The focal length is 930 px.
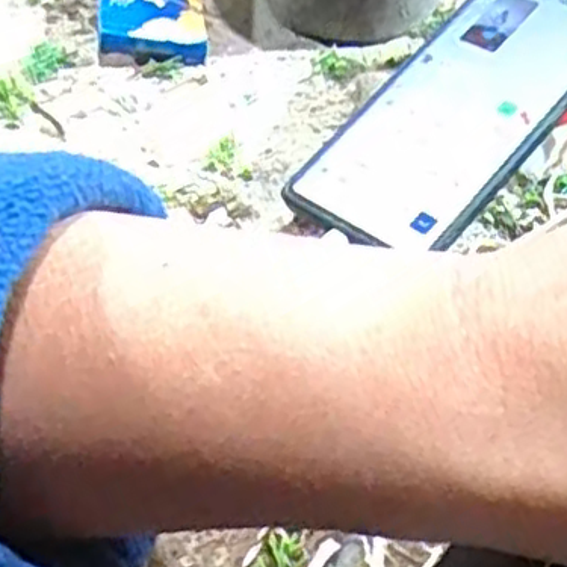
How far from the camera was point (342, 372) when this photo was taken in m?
0.127

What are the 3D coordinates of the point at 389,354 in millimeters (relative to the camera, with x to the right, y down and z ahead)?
(14, 10, 126)

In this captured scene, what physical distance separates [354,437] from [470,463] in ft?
0.052

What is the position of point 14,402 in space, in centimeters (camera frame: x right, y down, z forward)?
(-4.1, 1.8, 14.4)

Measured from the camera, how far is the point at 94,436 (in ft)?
0.461

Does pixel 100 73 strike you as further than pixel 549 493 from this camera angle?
Yes

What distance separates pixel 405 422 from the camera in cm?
12.4

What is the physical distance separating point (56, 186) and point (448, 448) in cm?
7.7

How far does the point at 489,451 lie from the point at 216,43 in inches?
16.66

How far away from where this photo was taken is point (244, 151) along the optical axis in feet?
1.525

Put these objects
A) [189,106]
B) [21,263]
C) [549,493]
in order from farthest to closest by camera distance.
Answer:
[189,106]
[21,263]
[549,493]

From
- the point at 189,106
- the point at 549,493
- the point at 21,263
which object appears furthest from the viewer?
the point at 189,106

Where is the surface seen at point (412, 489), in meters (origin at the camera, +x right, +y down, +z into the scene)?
(0.017, 0.028, 0.125)

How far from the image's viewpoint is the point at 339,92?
486 millimetres

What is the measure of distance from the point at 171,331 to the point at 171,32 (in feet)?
1.270

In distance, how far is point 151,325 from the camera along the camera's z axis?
5.48 inches

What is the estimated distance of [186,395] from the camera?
0.135m

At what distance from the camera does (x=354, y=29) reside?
503 mm

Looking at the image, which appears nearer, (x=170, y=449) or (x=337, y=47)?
(x=170, y=449)

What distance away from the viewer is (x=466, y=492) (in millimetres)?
122

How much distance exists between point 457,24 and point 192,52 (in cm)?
14.7

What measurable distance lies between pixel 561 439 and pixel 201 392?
5.0cm

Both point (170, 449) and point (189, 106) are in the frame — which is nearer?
point (170, 449)
